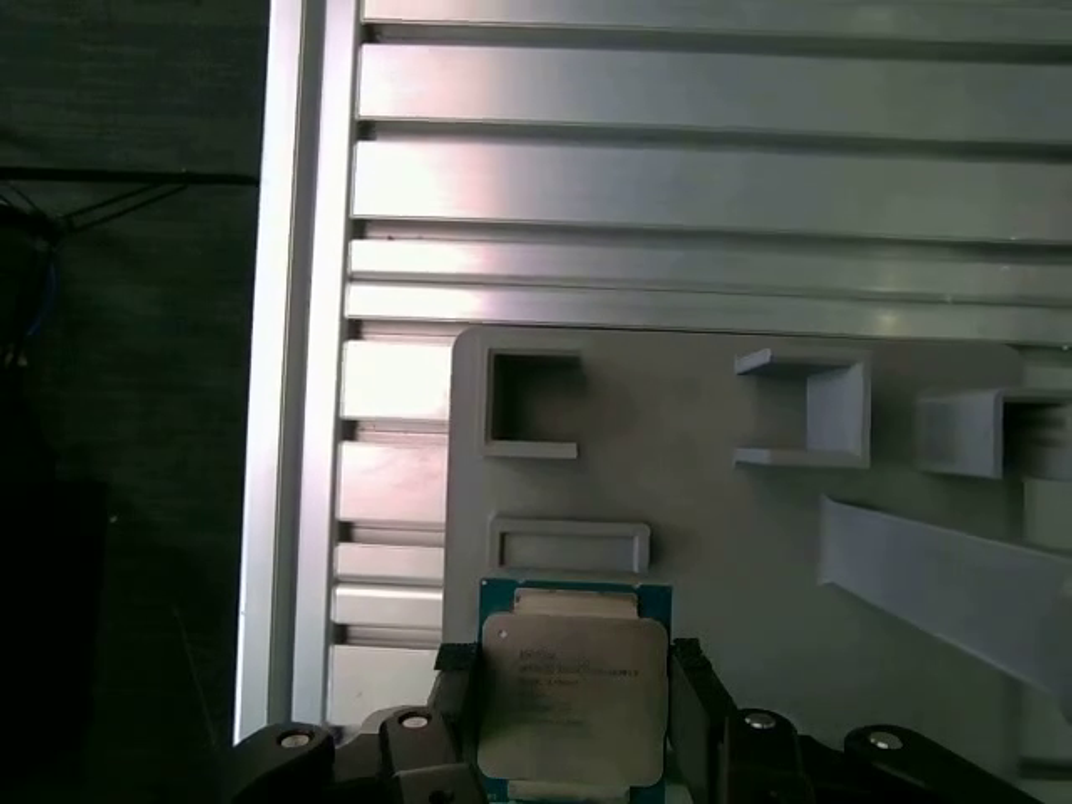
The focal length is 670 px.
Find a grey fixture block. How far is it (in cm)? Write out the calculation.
Position in the image: (563, 545)
Opposite edges: (490, 542), (649, 549)
Span in the image = √((649 - 490)² + (549 - 542)²) = 159 px
True span ≈ 5.7 cm
Distance = focal length × true span / span in the image = 670 × 5.7 / 159 = 24.0 cm
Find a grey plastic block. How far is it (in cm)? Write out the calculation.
Position in the image: (992, 434)
Opposite edges: (994, 389), (994, 478)
Span in the image = 478 - 389 = 89 px
True span ≈ 2.8 cm
Distance = focal length × true span / span in the image = 670 × 2.8 / 89 = 21.1 cm
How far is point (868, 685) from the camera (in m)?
0.248
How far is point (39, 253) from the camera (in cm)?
103.8
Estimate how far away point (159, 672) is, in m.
1.096
